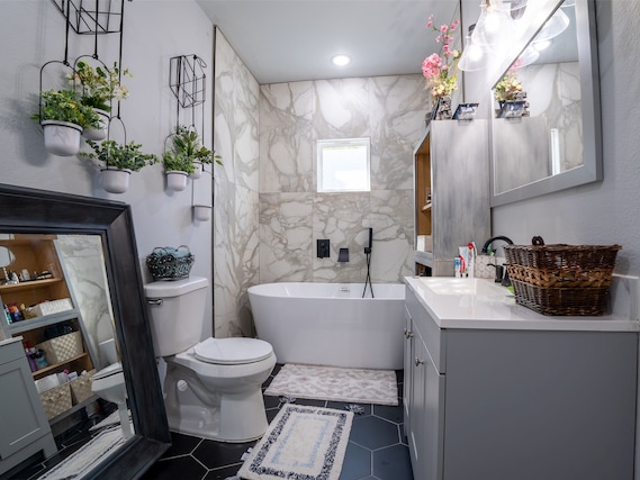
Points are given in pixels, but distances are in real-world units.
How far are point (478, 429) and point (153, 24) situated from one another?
2.57 meters

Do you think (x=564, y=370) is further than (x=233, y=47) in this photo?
No

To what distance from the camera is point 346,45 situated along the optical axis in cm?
288

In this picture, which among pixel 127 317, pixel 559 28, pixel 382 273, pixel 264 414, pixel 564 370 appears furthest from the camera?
pixel 382 273

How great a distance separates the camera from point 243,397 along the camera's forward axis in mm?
1778

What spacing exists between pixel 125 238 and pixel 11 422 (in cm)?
81

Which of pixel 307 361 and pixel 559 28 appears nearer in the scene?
pixel 559 28

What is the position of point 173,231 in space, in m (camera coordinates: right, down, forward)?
(-0.98, -0.06, 2.14)

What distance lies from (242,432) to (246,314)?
154 centimetres

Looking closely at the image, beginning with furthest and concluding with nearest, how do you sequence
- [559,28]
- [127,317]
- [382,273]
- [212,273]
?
1. [382,273]
2. [212,273]
3. [127,317]
4. [559,28]

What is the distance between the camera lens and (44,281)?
1253mm

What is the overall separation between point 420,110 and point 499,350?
10.1 feet

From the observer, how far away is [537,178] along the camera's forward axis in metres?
1.30

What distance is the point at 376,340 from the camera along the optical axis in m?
2.56

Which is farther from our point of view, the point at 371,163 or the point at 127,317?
the point at 371,163

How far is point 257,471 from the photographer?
4.94 ft

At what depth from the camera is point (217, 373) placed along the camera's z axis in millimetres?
1676

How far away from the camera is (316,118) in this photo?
354cm

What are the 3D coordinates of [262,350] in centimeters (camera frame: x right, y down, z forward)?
(-33, 63, 183)

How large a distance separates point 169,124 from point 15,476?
6.08 feet

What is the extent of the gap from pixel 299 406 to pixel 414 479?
93cm

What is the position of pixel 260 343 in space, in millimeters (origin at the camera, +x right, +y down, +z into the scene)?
(-364, 634, 1946)

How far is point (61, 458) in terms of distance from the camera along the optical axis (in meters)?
1.16
